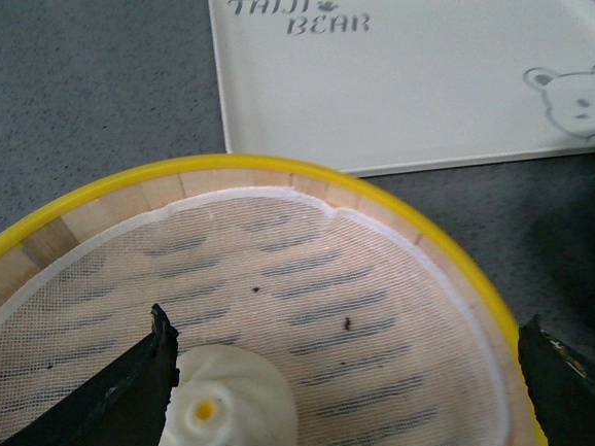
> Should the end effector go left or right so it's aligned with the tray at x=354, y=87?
right
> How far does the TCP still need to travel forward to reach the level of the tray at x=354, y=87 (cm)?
27.1 centimetres
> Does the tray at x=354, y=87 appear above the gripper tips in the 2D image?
yes
